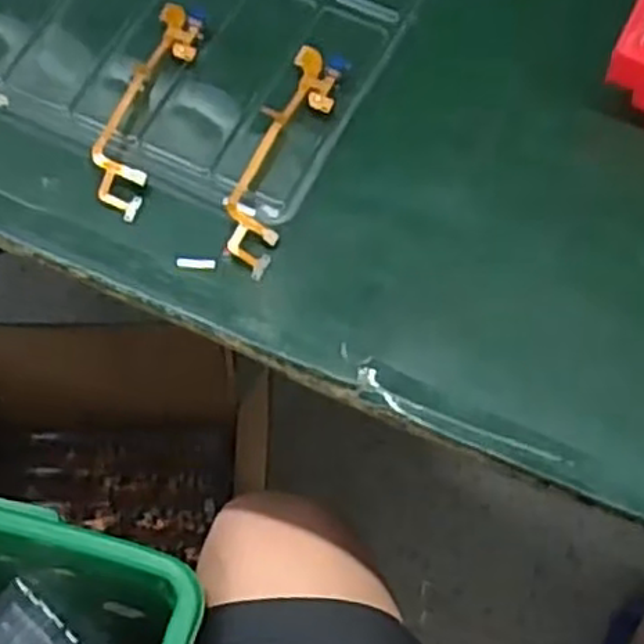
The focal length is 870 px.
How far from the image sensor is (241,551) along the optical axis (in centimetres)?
52.0

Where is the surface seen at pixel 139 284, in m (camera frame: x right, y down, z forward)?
(-0.088, -0.017, 0.417)

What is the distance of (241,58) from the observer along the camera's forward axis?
0.48 meters

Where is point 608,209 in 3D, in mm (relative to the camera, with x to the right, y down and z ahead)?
(137, -52, 440)

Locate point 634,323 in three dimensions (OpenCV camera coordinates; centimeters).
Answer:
(14.2, 0.3, 41.1)

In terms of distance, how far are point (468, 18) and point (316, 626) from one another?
13.86 inches

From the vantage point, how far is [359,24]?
1.601 ft

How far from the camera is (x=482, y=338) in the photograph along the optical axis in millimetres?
405

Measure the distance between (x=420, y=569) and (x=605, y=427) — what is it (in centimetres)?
76.6

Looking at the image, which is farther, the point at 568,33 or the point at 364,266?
the point at 568,33

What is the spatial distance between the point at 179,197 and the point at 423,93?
0.451 ft

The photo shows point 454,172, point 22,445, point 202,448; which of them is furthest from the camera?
point 22,445

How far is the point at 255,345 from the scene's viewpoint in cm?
40.2

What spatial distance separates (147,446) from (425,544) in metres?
0.38

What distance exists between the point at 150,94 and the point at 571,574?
0.86 m

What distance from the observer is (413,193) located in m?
0.45

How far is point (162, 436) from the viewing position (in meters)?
0.99

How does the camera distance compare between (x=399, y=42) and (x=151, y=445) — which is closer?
(x=399, y=42)

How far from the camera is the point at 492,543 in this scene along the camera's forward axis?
107.1cm

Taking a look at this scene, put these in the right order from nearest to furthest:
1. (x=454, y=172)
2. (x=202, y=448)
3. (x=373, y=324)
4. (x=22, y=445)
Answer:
(x=373, y=324) → (x=454, y=172) → (x=202, y=448) → (x=22, y=445)

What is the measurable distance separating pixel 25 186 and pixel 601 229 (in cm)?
28.3

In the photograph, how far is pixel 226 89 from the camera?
0.47m

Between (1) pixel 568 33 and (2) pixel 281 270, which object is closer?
(2) pixel 281 270
